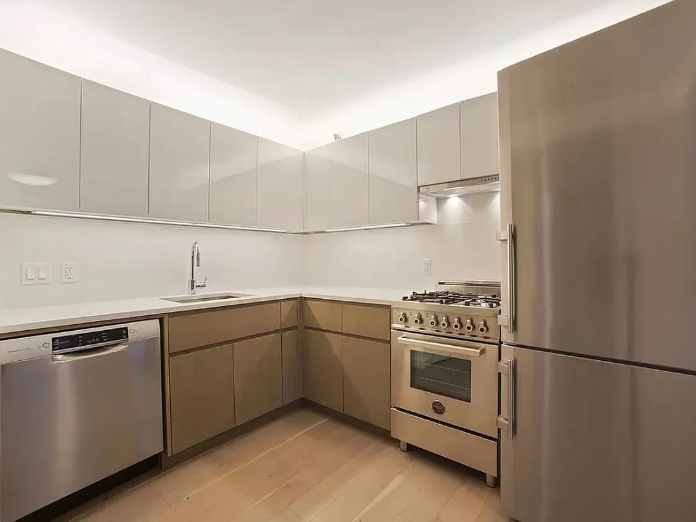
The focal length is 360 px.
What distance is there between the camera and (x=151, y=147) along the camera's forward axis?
2263mm

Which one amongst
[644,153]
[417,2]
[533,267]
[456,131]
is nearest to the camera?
[644,153]

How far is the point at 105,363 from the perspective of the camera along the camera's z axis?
1.79 metres

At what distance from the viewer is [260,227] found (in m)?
2.96

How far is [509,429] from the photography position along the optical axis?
1575 millimetres

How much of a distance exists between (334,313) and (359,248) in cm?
86

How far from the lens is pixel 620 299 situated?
127 centimetres

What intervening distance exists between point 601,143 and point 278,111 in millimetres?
2819

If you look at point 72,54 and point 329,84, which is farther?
point 329,84

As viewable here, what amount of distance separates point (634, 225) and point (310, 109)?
2876 millimetres

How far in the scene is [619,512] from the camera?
4.27ft

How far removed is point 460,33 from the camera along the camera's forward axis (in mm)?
2206

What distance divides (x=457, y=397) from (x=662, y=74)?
1.65 meters

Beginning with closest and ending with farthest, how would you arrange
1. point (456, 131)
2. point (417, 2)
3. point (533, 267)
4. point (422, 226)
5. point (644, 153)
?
point (644, 153) < point (533, 267) < point (417, 2) < point (456, 131) < point (422, 226)

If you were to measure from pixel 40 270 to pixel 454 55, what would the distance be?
291cm

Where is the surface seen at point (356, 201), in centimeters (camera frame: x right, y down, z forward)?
(7, -47, 284)

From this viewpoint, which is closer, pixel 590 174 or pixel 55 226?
pixel 590 174

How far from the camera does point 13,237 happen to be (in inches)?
78.5

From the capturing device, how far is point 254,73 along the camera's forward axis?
2748 millimetres

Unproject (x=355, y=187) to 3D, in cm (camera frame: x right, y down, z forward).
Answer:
(7, -59, 285)

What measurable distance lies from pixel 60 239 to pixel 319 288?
73.1 inches

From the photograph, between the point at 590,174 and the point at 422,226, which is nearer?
the point at 590,174

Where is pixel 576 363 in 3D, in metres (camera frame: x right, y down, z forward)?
(0.91, 0.41, 1.39)
